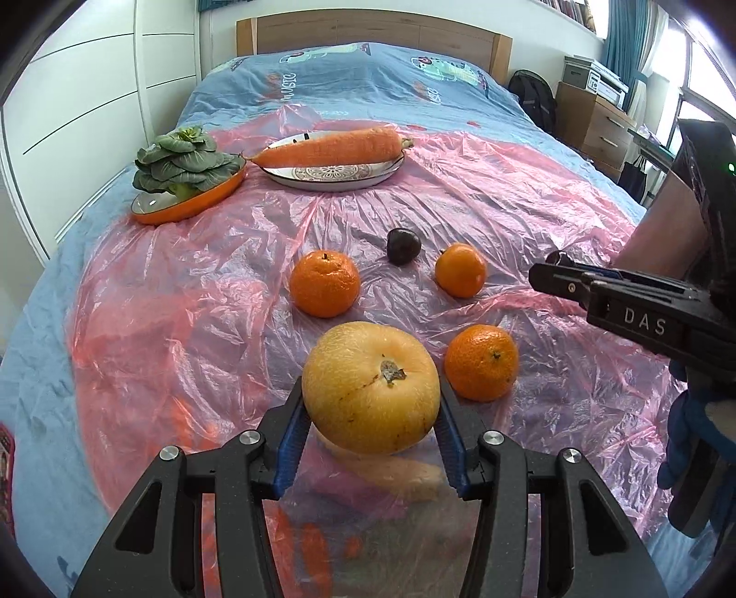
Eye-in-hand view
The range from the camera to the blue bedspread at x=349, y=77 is 72.7 centimetres.
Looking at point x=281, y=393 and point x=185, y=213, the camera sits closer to point x=281, y=393.
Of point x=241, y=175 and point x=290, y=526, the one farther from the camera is point x=241, y=175.
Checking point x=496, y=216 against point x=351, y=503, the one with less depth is point x=351, y=503.
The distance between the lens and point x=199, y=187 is 26.8 centimetres.
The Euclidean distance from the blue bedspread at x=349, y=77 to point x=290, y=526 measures 110.0 centimetres.
